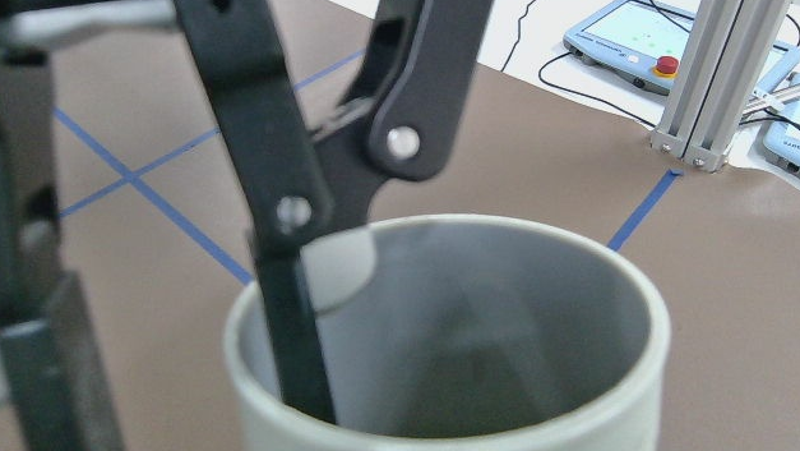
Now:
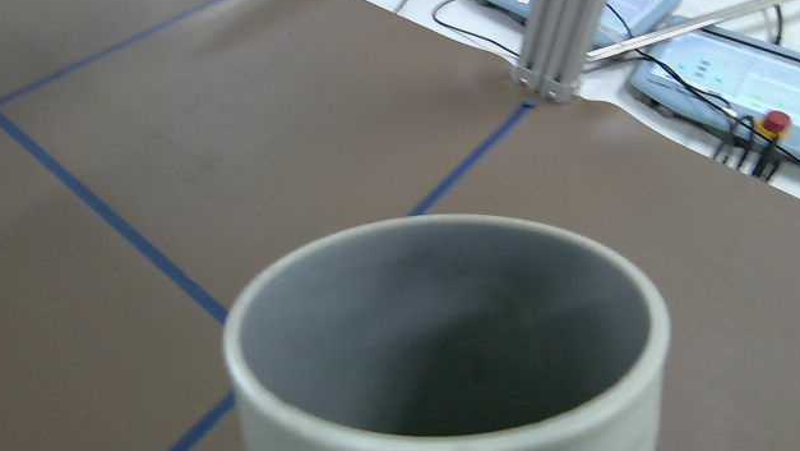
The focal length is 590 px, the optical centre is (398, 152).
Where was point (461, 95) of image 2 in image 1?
[599, 162]
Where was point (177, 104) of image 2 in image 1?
hidden
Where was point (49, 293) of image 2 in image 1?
[207, 373]
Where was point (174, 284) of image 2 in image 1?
hidden
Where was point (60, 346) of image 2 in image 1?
[225, 434]
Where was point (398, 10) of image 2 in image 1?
[503, 70]
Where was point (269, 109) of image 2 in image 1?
hidden
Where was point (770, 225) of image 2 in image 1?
out of view
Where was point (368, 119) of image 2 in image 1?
[505, 188]
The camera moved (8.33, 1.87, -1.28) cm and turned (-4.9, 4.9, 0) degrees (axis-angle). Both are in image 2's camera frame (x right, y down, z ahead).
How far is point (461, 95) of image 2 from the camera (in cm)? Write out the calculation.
Same point in image 1: (599, 162)
Lens distortion: small
With the camera's turn undone = (599, 162) rotated by (4.9, -4.9, 0) degrees = (544, 112)
Disparity in x = 544 − 461 = 83 px
Pixels from centre = 544 − 398 = 146 px
Depth = (focal length × move right − pixels from centre × move ahead) / disparity = (590 × 8.33 − 146 × (-1.28)) / 83 = (4914.7 − (-186.88)) / 83 = 5101.58 / 83 = 61.5 cm
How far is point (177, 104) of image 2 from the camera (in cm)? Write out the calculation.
Same point in image 1: hidden, so can't triangulate
Depth ≈ 58.7 cm
